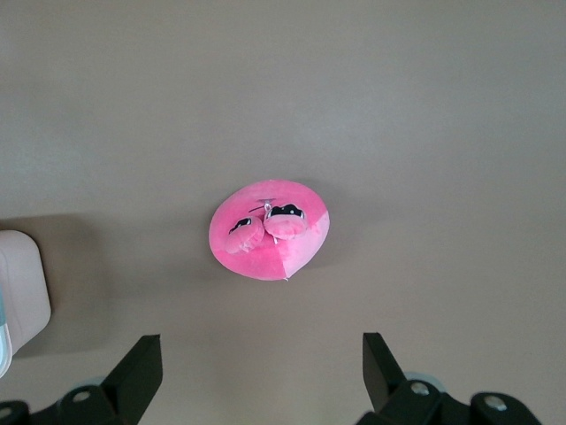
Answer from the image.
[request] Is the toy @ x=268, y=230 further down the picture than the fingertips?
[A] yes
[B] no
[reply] B
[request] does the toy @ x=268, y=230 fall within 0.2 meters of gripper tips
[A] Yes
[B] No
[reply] B
